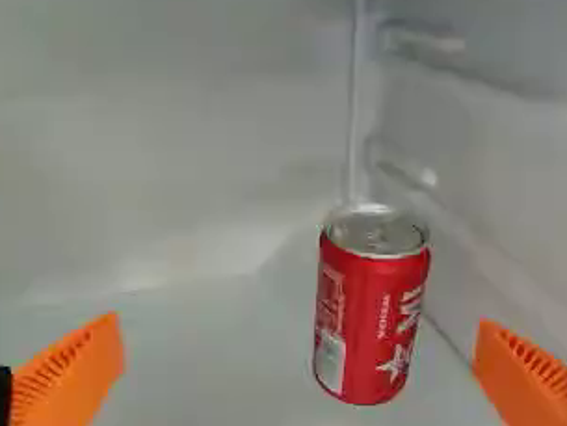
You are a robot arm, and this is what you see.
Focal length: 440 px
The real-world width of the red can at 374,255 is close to 52 millimeters.
